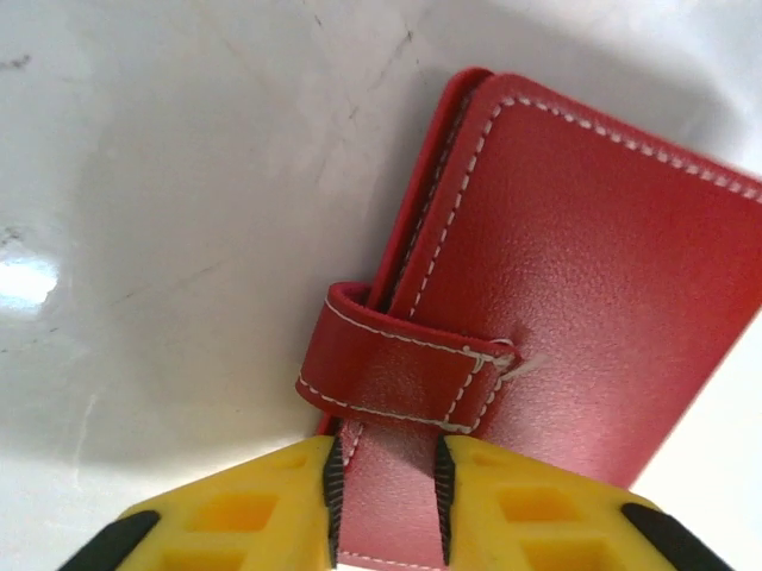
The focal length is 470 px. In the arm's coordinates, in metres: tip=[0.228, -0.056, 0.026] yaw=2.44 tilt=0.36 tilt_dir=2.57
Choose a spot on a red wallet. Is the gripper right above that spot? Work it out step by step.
Red wallet: at (572, 274)
Going straight down, the gripper lands at: (389, 458)
Gap right in the picture ~ 0.032 m
Gap up in the picture ~ 0.039 m
Picture right, in the arm's axes = (cos(yaw), sin(yaw)) = (cos(2.44), sin(2.44)) = (-0.764, 0.645)
Picture up, in the arm's axes = (-sin(yaw), cos(yaw)) = (-0.645, -0.764)
Move = gap right * picture right + gap up * picture up = 0.032 * (-0.764, 0.645) + 0.039 * (-0.645, -0.764) = (-0.050, -0.009) m
Goal = tip + move = (0.228, -0.056) + (-0.050, -0.009) = (0.178, -0.065) m
Length of the move = sqrt((-0.050)**2 + (-0.009)**2) = 0.051 m
Lined up (within 0.02 m)? 0.051 >= 0.02, so no
